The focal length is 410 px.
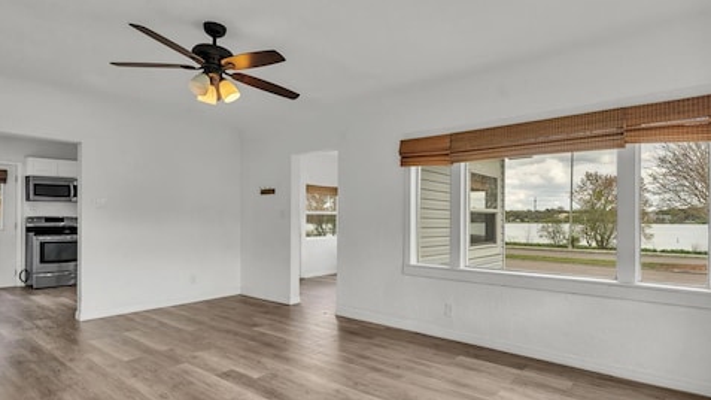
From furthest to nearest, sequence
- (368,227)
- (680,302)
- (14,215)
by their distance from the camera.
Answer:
(14,215) → (368,227) → (680,302)

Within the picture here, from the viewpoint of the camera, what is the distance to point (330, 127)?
5207mm

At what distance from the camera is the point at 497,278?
3.61 meters

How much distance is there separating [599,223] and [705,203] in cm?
70

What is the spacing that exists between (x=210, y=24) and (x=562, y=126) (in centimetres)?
276

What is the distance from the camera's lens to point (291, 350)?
3.70 m

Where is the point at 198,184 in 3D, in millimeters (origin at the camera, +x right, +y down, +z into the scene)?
(-2194, -211, 6098)

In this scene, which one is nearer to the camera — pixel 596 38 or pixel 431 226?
pixel 596 38

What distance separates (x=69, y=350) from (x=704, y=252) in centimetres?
520

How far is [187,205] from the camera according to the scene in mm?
5968

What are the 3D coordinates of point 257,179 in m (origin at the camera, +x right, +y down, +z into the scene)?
(-1.42, -0.29, 6.26)

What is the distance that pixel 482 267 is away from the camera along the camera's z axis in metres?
3.90

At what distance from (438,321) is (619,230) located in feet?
6.13

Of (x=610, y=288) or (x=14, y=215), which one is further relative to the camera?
(x=14, y=215)

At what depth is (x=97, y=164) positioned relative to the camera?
204 inches

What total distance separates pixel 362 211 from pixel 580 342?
2593 mm

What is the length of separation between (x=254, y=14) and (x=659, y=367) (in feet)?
12.3

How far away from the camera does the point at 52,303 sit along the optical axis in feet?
19.5

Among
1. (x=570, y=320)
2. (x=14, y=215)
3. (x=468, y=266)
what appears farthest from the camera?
(x=14, y=215)

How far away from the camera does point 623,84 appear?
2936 millimetres

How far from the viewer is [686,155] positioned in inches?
108

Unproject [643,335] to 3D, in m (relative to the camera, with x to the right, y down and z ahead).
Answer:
(2.10, 0.98, 2.76)

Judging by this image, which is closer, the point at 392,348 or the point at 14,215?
the point at 392,348
